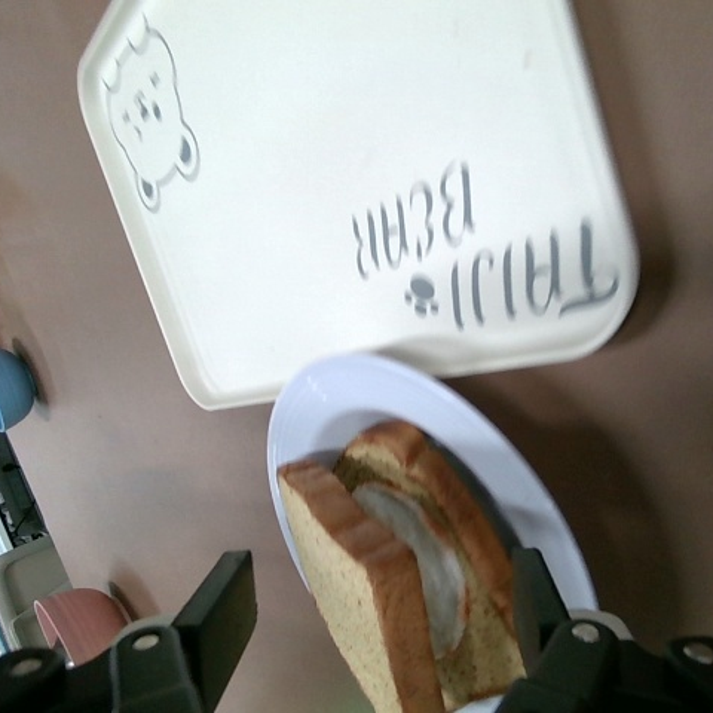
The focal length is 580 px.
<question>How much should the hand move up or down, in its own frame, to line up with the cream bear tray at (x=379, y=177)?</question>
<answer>up 13.1 cm</answer>
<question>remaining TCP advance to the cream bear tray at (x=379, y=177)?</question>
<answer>11.7 cm</answer>
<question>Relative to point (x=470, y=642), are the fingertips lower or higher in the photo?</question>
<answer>higher</answer>
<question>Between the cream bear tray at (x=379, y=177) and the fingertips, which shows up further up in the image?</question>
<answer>the cream bear tray at (x=379, y=177)</answer>
